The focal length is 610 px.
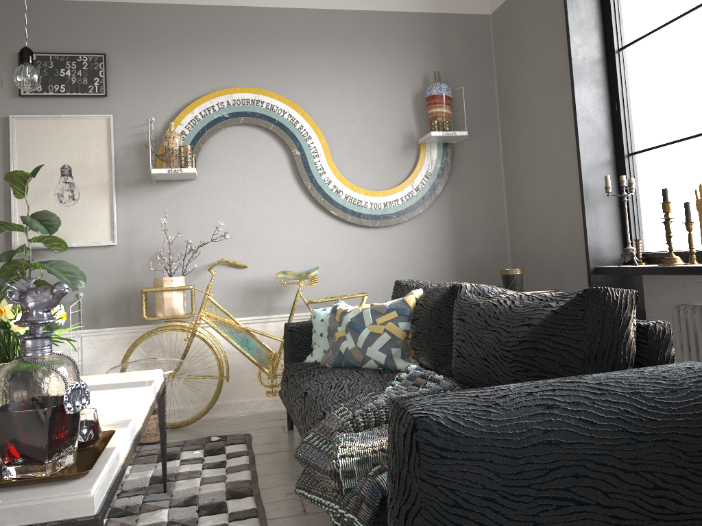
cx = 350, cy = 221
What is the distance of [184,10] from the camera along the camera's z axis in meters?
3.90

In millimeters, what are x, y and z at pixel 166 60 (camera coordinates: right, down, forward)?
(-1170, -1024, 3854)

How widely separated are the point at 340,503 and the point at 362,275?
259 cm

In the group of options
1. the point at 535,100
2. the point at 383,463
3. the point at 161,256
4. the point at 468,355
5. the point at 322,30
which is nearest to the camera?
the point at 383,463

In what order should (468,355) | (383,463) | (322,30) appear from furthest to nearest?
(322,30)
(468,355)
(383,463)

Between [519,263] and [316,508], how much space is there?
7.87ft

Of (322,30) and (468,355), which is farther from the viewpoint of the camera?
(322,30)

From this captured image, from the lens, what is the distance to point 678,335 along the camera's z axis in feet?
9.74

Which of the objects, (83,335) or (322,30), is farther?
(322,30)

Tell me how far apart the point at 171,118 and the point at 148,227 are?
70 cm

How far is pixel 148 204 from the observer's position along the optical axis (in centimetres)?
376

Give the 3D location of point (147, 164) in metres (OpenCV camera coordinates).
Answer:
(-1.27, -0.36, 3.78)

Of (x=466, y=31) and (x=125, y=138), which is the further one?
(x=466, y=31)

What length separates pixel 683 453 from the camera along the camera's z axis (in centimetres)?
133

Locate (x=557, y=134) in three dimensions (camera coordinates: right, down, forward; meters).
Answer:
(1.23, -0.52, 3.60)

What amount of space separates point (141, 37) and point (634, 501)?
3.64 meters

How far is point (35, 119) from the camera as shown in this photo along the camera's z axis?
3.64 meters

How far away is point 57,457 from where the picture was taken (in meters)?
1.20

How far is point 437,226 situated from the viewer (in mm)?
4153

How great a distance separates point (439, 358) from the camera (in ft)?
8.34

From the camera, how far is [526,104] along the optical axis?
393 cm

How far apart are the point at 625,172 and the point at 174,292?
2616 millimetres

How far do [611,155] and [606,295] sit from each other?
1.97 m
